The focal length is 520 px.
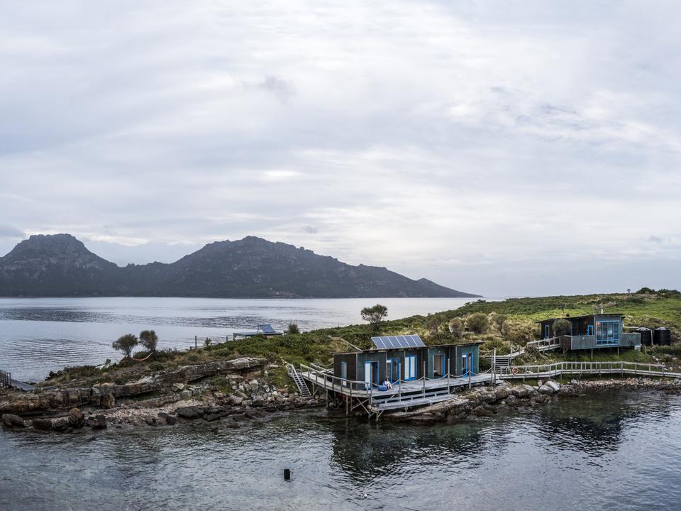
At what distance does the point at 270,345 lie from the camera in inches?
2415

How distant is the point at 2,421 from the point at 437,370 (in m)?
37.1

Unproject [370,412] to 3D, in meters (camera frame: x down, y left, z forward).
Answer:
(13.04, -2.54, 42.92)

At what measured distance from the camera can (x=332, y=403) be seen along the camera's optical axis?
1878 inches

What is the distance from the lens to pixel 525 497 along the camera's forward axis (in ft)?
90.6

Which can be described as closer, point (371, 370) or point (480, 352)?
point (371, 370)

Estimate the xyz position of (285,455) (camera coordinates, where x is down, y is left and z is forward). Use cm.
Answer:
(1328, 360, 3477)

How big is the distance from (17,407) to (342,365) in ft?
89.7

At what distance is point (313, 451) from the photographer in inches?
1397

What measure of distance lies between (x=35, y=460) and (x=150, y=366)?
19614 mm

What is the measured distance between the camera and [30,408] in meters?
45.4

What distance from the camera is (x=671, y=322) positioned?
75.0 meters

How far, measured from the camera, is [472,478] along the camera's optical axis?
30187 mm

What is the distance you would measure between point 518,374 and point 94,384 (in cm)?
4133

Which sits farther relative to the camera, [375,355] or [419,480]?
[375,355]

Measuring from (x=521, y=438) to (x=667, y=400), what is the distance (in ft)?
70.8

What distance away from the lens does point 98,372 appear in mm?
54455

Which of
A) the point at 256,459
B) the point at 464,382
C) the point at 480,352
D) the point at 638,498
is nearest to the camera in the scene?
the point at 638,498

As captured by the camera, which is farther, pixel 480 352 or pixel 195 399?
pixel 480 352

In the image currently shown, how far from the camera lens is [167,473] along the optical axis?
31678 mm

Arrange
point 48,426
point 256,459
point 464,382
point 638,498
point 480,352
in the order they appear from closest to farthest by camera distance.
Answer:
point 638,498, point 256,459, point 48,426, point 464,382, point 480,352

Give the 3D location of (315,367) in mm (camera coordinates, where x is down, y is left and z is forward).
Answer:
(11793, 2561, 54555)

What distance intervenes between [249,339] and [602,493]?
150ft
